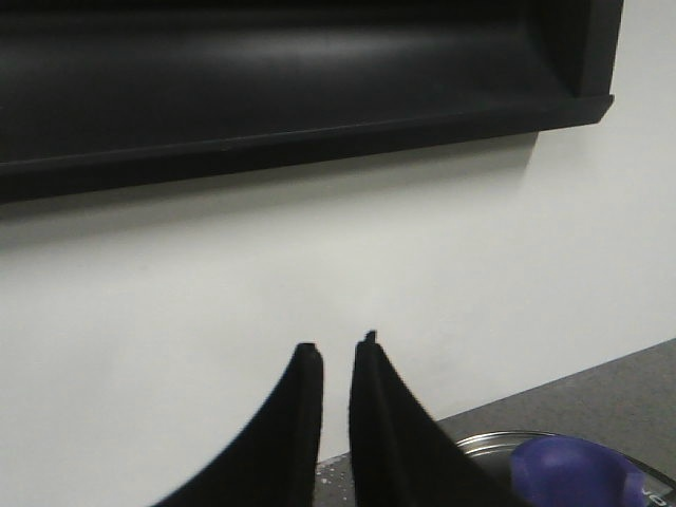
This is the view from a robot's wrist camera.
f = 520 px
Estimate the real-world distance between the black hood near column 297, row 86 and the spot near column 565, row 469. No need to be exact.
It's about 11 in.
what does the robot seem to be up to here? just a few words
reaching toward a blue object
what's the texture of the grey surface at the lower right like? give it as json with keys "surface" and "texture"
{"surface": "grey counter", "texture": "fine speckles"}
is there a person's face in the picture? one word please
no
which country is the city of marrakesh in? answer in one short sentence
marrakesh is in morocco.
